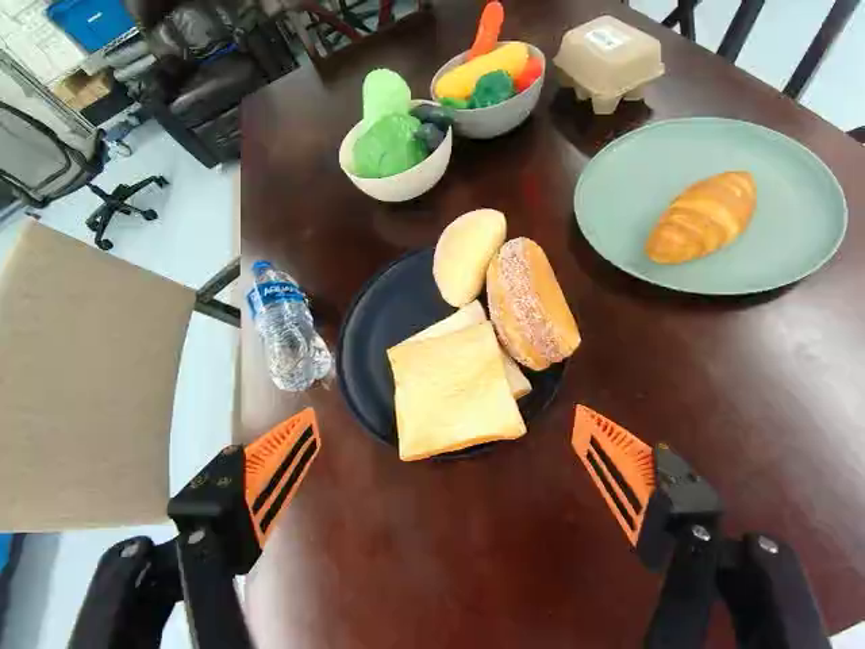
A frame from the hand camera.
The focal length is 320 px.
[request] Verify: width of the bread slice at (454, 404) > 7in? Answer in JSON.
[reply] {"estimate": false}
